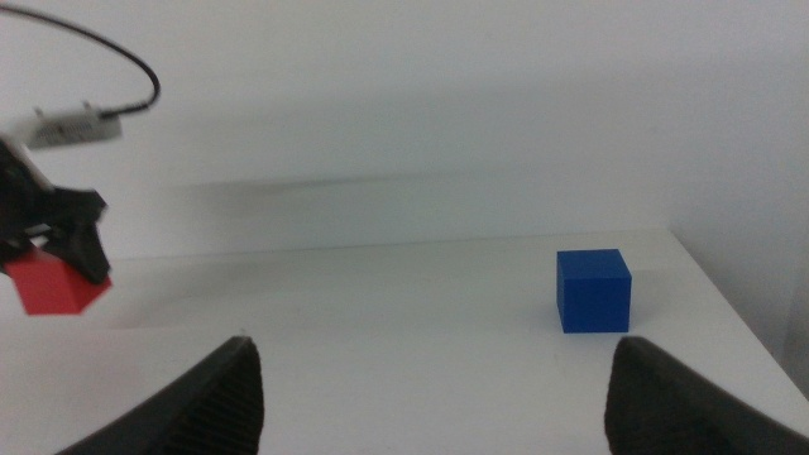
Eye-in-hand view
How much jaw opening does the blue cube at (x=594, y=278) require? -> 2 in.
